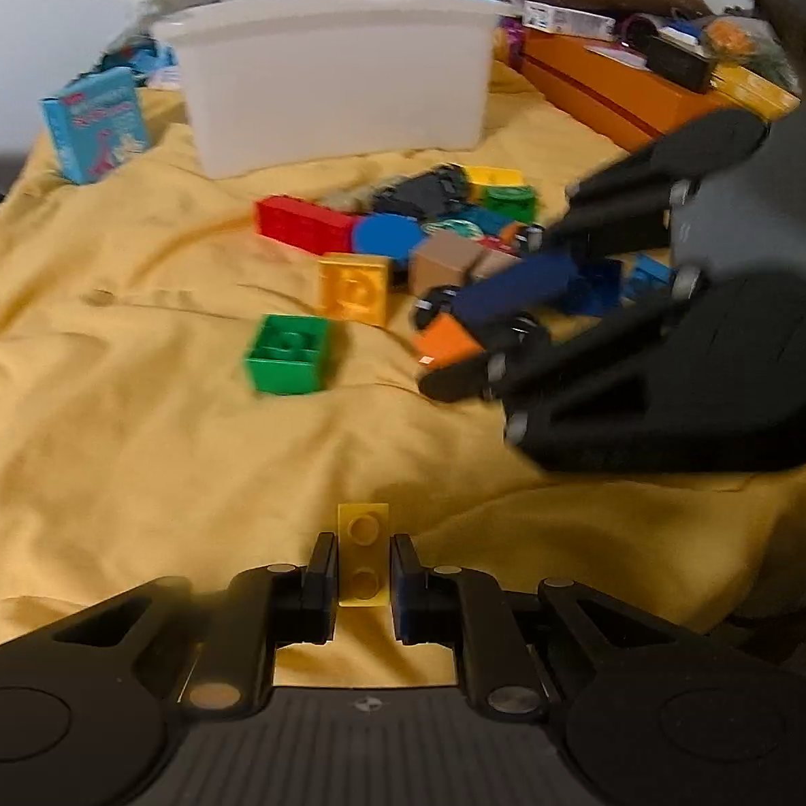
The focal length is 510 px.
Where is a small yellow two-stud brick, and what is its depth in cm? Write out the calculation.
Position in the image: (362, 555)
Endpoints: (361, 503), (366, 600)
Apparent size = sqrt((366 - 361)**2 + (600 - 503)**2) = 97 px
True size ~ 2.9 cm
Depth = focal length * true size / apparent size = 510 * 2.9 / 97 = 15.2 cm
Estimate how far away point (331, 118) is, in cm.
34.2
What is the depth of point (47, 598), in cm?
16.5
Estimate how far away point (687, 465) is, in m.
0.091
